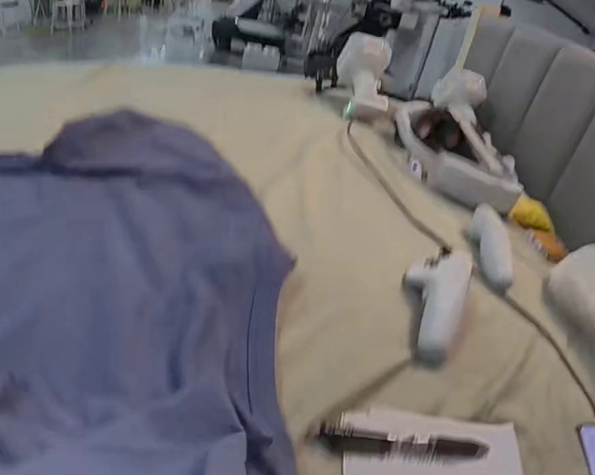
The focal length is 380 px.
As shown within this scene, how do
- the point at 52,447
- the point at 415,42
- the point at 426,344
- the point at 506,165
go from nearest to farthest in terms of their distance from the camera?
the point at 52,447, the point at 426,344, the point at 506,165, the point at 415,42

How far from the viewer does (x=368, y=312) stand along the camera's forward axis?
32.2 centimetres

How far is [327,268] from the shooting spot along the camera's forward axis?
0.354 metres

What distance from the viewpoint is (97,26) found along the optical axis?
14.045ft

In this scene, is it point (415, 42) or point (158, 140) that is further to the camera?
point (415, 42)

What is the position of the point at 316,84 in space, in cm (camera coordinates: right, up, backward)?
(5.7, 36.6, -89.2)

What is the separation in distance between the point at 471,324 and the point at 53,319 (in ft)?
1.210

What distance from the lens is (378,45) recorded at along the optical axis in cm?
76.6

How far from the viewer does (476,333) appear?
34.7 centimetres

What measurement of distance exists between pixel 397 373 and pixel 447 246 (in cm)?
22.9

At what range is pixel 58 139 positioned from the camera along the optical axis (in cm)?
37.3

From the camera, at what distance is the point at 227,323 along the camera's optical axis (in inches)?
10.09

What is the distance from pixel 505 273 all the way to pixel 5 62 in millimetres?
4403

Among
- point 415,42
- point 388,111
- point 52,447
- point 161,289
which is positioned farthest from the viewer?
point 415,42

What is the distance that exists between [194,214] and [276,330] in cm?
14.3

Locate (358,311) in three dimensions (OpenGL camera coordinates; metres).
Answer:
(0.052, -0.060, -0.319)

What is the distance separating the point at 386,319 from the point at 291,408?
131 millimetres

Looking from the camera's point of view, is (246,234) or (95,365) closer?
(95,365)

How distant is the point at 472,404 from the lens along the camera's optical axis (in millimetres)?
276

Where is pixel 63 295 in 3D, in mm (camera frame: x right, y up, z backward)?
(-168, -34, -239)

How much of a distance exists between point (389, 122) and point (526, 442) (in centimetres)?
66.4

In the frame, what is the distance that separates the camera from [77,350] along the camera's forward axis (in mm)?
208

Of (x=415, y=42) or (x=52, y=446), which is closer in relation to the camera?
(x=52, y=446)
